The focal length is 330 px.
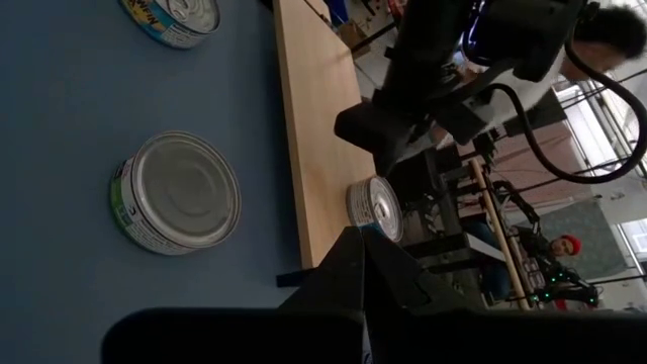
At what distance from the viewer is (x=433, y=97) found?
0.31 metres

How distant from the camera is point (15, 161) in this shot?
17.8 cm

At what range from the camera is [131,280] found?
0.21m

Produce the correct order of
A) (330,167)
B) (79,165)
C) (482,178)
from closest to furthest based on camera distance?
(79,165) → (330,167) → (482,178)

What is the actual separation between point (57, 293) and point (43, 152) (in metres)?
0.08

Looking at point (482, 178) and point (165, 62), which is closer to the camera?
point (165, 62)

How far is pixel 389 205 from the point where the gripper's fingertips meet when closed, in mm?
319

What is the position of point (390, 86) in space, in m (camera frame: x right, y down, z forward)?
(0.063, -0.096, 0.322)

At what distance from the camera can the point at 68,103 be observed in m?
0.21

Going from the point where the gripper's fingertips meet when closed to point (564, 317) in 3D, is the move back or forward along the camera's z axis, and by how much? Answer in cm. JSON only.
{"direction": "back", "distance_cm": 7.5}

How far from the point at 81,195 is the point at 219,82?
185 millimetres

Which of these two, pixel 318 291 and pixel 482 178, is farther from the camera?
pixel 482 178

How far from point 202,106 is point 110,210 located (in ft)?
0.44

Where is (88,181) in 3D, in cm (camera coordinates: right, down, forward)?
(-15.0, -0.2, 20.5)

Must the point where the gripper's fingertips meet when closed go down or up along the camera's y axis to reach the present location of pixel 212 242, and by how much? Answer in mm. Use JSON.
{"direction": "down", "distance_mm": 23}

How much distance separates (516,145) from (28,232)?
360.2 centimetres

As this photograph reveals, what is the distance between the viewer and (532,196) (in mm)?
3101

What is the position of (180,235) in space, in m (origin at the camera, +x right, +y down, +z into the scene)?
(-0.095, 0.033, 0.213)

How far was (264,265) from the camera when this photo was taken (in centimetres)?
30.8

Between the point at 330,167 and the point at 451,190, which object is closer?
the point at 330,167

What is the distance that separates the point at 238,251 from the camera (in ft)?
0.94

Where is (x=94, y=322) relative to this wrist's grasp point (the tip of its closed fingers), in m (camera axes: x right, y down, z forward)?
(-0.142, 0.060, 0.075)

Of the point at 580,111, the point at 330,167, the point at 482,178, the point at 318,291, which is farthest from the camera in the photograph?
the point at 580,111

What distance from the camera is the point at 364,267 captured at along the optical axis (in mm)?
81

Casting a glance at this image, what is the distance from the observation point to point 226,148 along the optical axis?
317mm

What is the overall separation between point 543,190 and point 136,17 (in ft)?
11.74

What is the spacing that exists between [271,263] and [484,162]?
2836 mm
